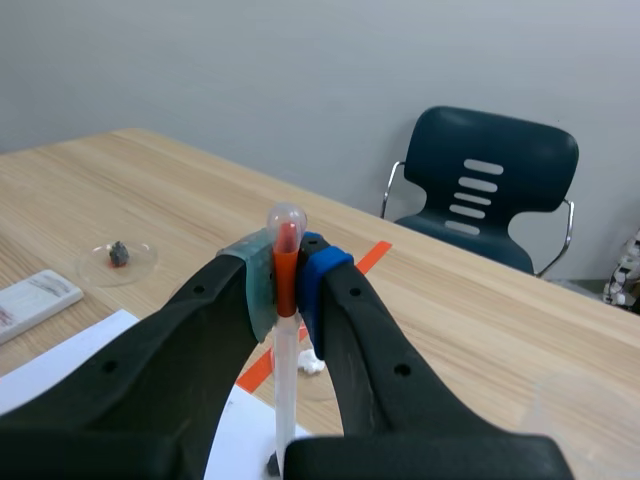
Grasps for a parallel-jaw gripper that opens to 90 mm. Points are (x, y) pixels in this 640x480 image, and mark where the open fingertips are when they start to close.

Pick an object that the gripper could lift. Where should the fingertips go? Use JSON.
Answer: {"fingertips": [[101, 261], [137, 254]]}

